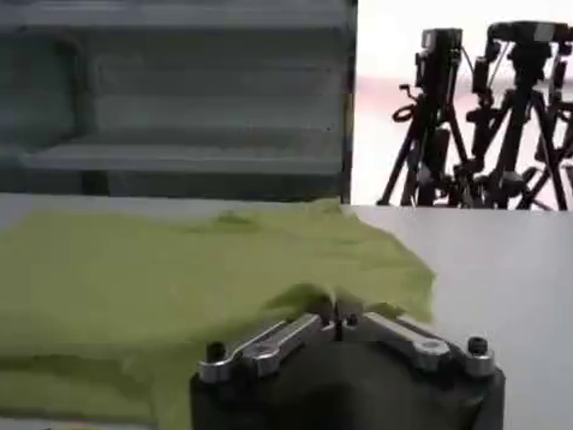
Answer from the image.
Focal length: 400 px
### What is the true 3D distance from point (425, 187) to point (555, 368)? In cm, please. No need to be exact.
85

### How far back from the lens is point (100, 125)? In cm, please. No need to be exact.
149

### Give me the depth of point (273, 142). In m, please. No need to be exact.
1.25

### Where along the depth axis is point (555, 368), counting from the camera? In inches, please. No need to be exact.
11

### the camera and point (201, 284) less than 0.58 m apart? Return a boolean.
true

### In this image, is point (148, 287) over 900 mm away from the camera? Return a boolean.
false

